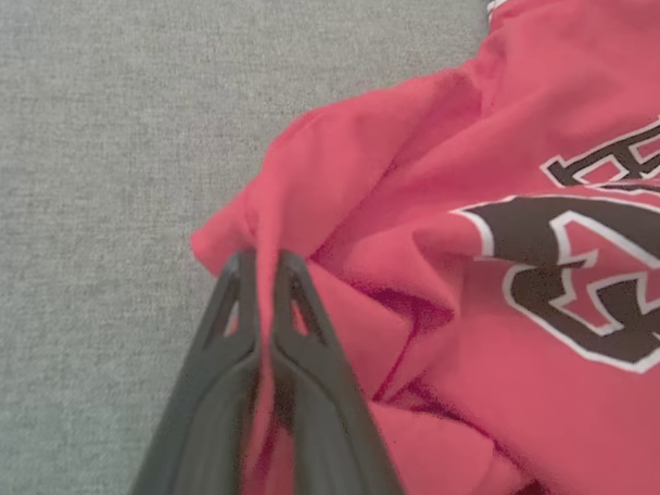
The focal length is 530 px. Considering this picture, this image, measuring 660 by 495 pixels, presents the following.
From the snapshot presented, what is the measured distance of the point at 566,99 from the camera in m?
0.205

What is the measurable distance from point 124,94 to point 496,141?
0.422 feet

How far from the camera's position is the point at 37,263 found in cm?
14.3

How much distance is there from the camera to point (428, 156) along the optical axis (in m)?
0.176

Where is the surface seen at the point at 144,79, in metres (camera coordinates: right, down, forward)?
(-0.066, -0.060, 0.181)

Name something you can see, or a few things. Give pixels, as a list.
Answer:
- garment [600, 461]

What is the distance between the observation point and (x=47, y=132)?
0.529 ft

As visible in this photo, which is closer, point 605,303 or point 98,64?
point 605,303

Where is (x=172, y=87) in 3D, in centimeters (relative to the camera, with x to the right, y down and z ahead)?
(-5.6, -5.7, 18.3)

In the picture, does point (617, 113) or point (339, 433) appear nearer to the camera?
point (339, 433)

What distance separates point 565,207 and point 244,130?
0.102 m

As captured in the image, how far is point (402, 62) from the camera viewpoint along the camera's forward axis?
8.57 inches

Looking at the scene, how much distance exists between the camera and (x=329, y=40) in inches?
8.44

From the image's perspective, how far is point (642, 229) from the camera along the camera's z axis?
0.149 m

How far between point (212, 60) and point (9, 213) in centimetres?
9.2

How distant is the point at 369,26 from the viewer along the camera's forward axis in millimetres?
224

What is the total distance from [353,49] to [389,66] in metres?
0.016
